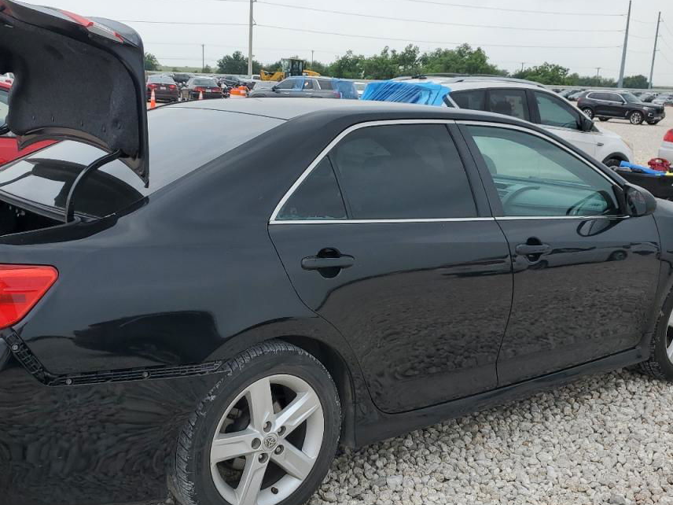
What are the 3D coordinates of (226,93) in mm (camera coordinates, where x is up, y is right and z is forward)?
(6580, -4605, 31706)

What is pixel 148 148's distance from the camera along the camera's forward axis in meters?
2.64

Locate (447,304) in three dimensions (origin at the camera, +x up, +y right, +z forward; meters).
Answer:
(-0.21, 0.45, 3.10)

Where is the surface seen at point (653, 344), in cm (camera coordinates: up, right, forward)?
(-51, 176, 424)

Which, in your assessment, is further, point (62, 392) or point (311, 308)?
point (311, 308)

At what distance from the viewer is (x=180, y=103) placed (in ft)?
12.5

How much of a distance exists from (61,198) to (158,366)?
80cm

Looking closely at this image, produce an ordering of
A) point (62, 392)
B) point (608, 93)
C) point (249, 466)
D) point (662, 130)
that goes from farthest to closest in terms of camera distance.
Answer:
point (608, 93) → point (662, 130) → point (249, 466) → point (62, 392)

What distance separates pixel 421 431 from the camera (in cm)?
368

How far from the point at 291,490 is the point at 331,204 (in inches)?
42.6

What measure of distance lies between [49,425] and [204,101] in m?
1.95

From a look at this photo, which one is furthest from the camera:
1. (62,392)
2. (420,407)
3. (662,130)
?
(662,130)

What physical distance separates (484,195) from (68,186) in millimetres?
1742

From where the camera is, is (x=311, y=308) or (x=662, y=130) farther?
(x=662, y=130)

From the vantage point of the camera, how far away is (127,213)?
2.47 m

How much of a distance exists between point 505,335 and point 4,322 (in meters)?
2.09

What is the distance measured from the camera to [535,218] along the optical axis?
352 centimetres

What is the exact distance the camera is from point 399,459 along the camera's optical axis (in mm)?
3399

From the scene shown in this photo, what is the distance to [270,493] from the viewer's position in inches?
109

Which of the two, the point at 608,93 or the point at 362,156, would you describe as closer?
the point at 362,156

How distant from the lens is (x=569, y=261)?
3.56 meters

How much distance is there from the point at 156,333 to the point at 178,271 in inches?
8.3

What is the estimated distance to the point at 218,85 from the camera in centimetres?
3612
